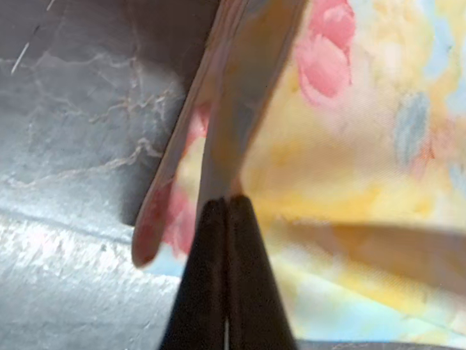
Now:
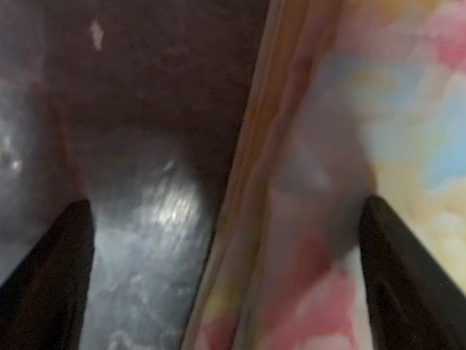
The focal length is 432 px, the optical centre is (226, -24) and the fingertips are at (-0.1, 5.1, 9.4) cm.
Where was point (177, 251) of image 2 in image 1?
[182, 84]
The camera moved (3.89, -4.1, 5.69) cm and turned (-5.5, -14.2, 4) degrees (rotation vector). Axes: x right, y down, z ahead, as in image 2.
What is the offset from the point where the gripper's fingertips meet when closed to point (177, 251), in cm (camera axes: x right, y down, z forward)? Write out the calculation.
Match in image 1: (182, 84)
Lens distortion: small
Corrected for the turn = (182, 84) rotated by (5.5, 14.2, -4) degrees = (296, 40)
Parallax in y = 40 − 251 = -211 px
Pixels from centre = 40 − (-24) = 64 px
Depth = (focal length × move down − pixels from centre × move ahead) / parallax = (432 × (-4.1) − 64 × 5.69) / (-211) = (-1771.2 − 364.16) / (-211) = -2135.36 / (-211) = 10.1 cm
Right of the camera ≈ -1.1 cm
Down from the camera ≈ 6.0 cm
Offset = (right, down, depth) − fingertips = (-1.1, 6.0, 10.1) − (-0.1, 5.1, 9.4) = (-1.0, 0.9, 0.7) cm
If I closed now, would that point be between the fingertips? maybe
